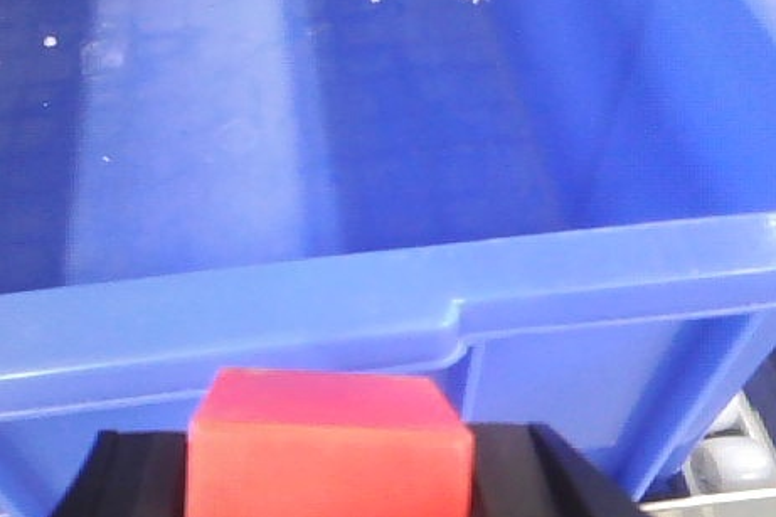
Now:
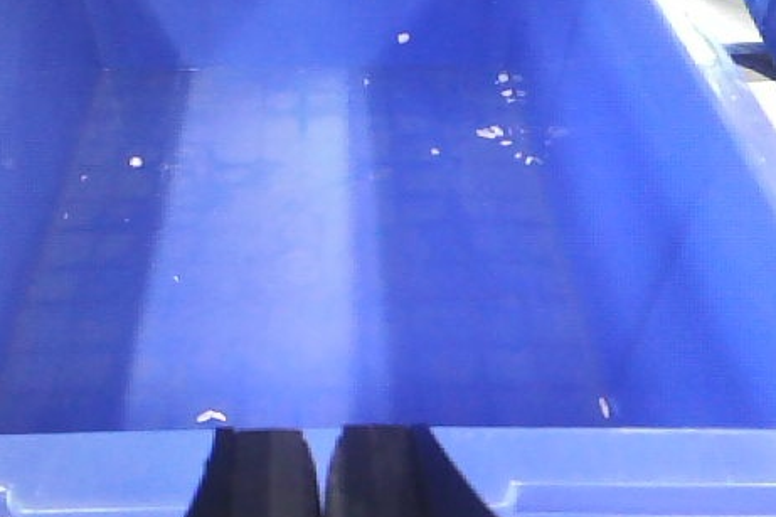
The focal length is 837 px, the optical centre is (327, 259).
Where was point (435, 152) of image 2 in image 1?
[375, 0]
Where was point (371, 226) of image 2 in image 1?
[312, 86]
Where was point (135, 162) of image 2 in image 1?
[49, 42]
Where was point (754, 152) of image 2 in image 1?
out of view
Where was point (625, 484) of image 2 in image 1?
[579, 288]
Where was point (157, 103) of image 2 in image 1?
out of view
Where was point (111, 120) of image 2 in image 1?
[21, 0]
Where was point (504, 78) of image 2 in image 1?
out of view
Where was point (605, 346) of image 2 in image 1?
[564, 181]
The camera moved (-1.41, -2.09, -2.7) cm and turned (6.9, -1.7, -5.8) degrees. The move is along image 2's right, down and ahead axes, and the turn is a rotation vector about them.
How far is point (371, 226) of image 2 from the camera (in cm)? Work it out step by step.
In image 1: (312, 86)
Lens distortion: small
With the camera's turn undone = (312, 86) rotated by (-6.9, 1.7, 5.8) degrees = (349, 189)
Shift in y = 189 - 226 = -37 px
Pixels from centre = 189 - 259 = -70 px
Depth = (focal length * move down - pixels from centre * move ahead) / shift = (837 * (-2.09) - (-70) * (-2.7)) / (-37) = (-1749.33 - 189) / (-37) = -1938.33 / (-37) = 52.4 cm
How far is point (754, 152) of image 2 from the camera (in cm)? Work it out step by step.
In image 1: out of view, so can't triangulate
Depth ~ 29.4 cm
